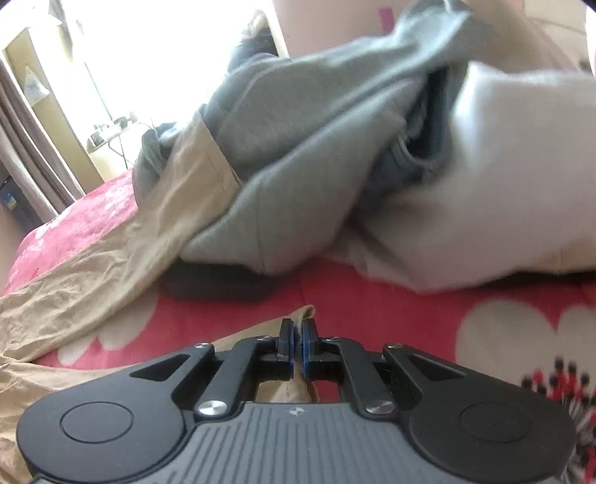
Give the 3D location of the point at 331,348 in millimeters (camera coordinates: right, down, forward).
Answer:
(12, 38, 96)

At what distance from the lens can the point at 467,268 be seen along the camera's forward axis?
16.4cm

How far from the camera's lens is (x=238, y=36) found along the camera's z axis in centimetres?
153.0

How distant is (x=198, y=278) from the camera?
253mm

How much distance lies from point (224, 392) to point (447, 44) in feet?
0.91

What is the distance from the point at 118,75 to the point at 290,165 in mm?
2731

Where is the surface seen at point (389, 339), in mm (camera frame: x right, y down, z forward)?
(67, 71, 192)

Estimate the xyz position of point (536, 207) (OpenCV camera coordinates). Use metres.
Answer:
(0.127, -0.021, 0.112)

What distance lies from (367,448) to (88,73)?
9.424 feet

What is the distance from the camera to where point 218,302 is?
25.8cm

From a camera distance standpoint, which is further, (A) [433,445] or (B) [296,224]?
(B) [296,224]

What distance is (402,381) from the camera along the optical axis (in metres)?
0.07

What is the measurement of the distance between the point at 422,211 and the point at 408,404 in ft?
0.48

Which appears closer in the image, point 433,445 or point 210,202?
point 433,445

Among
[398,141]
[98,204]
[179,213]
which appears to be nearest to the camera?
[398,141]

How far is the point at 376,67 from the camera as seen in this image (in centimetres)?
20.7

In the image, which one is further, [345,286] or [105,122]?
[105,122]

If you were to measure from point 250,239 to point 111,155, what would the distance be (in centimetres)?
226.8

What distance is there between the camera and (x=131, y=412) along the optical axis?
47 mm

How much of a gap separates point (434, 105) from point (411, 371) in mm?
187

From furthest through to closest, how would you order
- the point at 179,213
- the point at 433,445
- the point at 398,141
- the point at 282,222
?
the point at 179,213 → the point at 282,222 → the point at 398,141 → the point at 433,445

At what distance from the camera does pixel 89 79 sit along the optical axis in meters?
1.66

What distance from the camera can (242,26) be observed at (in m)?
1.46
